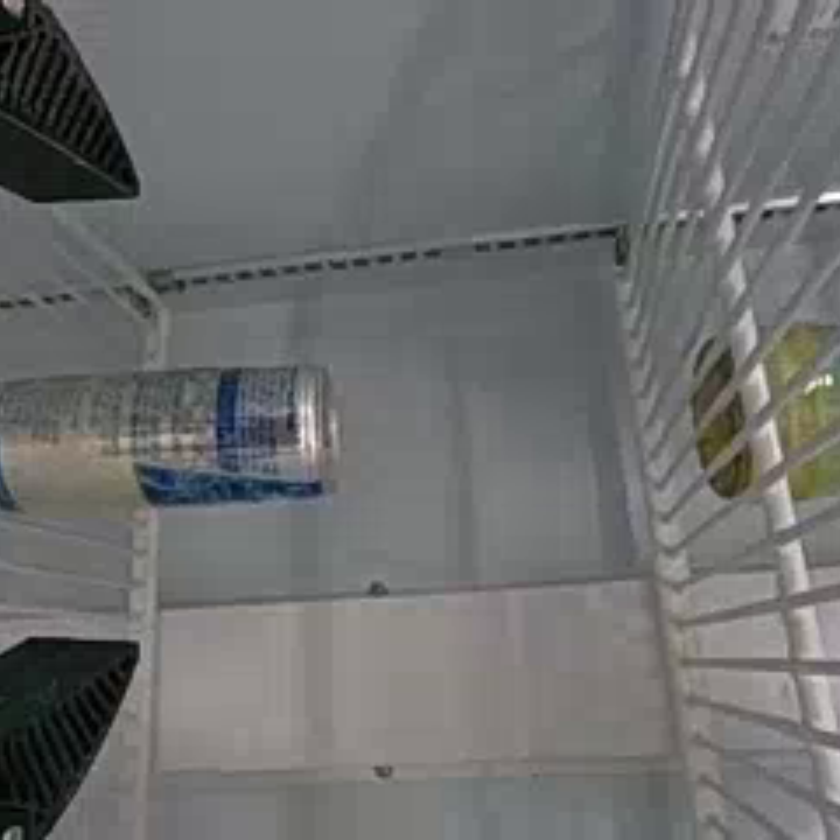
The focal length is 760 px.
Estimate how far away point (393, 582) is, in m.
0.427
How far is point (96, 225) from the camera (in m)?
0.400
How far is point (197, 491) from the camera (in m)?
0.280
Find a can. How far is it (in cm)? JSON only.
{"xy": [148, 439], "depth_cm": 27.2}
